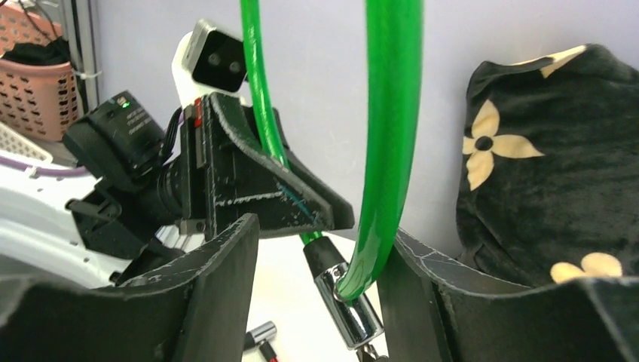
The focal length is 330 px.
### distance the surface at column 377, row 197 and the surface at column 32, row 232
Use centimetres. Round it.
It comes to 42 centimetres.

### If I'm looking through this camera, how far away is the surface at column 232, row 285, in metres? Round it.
I'd estimate 0.10 metres.

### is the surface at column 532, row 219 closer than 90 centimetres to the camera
yes

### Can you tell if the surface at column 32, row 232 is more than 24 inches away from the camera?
no

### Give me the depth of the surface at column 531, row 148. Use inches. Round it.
19 inches or so.

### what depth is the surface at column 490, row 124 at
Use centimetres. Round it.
It's about 52 centimetres away.

